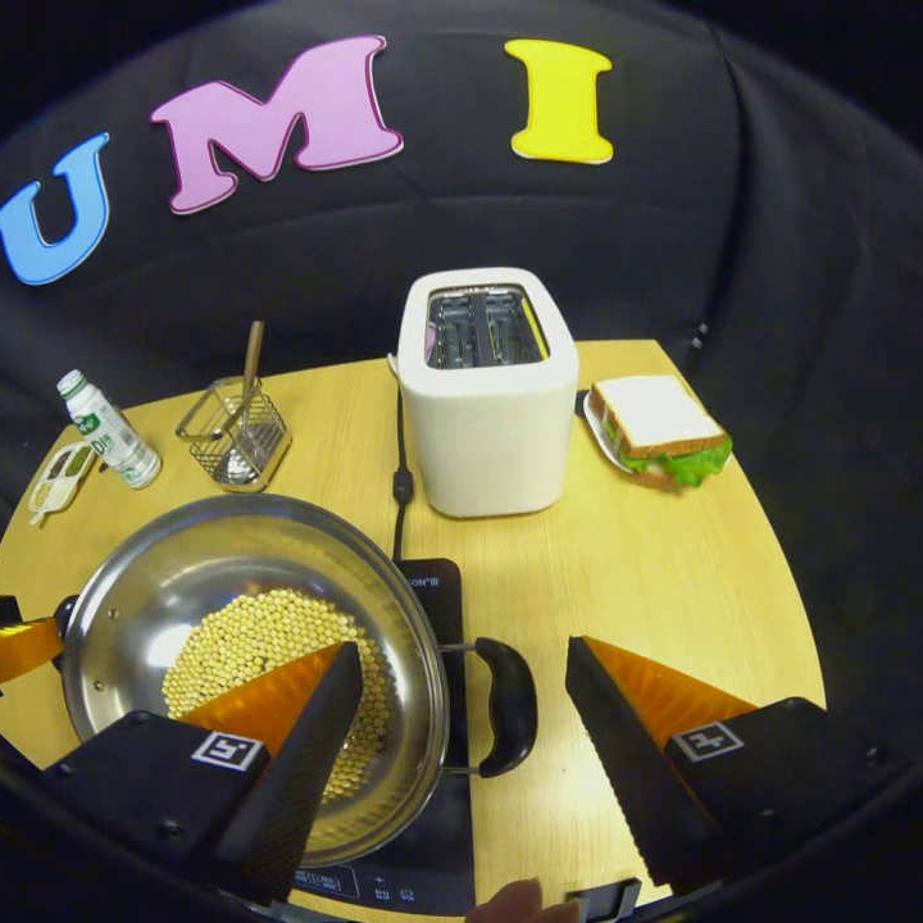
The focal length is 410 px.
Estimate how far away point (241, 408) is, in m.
0.381
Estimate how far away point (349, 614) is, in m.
0.246
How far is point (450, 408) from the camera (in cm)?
25.8
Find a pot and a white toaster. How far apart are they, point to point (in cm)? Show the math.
Pot: pixel (242, 542), depth ≈ 25.8 cm
White toaster: pixel (487, 348), depth ≈ 28.2 cm
Offset in the image plane ≈ 23.3 cm
Depth offset = 28.2 - 25.8 = 2.4 cm
Straight-line distance = √(offset in the image plane² + depth offset²) = √(23.3² + 2.4²) = 23.4 cm
